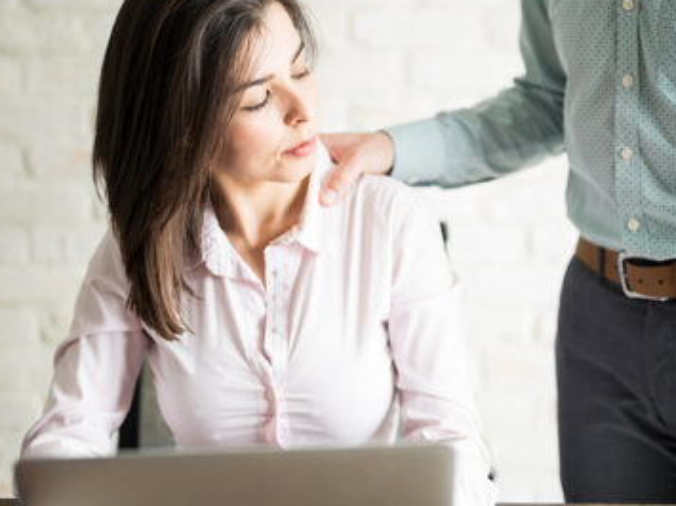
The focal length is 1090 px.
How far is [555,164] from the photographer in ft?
7.49

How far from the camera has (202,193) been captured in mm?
1444

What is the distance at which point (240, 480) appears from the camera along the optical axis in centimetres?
90

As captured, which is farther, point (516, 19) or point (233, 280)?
point (516, 19)

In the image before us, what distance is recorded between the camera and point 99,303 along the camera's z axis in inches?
54.9

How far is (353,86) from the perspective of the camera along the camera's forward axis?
230 cm

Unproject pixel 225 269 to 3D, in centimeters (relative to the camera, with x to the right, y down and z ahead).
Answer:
(-14, 2, 139)

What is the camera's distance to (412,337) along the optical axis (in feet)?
4.50

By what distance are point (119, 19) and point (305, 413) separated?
53 centimetres

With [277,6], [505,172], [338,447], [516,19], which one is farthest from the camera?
[516,19]

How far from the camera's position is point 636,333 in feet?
4.84

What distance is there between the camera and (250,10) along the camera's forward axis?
4.30 ft

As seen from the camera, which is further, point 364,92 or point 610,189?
point 364,92

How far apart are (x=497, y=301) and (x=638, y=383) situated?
2.81 feet

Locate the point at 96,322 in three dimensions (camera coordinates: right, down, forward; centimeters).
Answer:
(-30, 9, 139)

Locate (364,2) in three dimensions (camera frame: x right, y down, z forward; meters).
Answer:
(0.06, -0.52, 2.25)

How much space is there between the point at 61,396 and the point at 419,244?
19.1 inches

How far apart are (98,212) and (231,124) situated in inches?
46.0

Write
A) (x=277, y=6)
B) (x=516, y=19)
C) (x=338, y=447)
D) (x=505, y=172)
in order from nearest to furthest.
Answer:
(x=338, y=447) → (x=277, y=6) → (x=505, y=172) → (x=516, y=19)

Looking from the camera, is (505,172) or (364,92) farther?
(364,92)

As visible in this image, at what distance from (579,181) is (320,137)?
391mm

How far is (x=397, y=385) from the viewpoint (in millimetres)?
1397

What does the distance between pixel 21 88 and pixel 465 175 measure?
45.7 inches
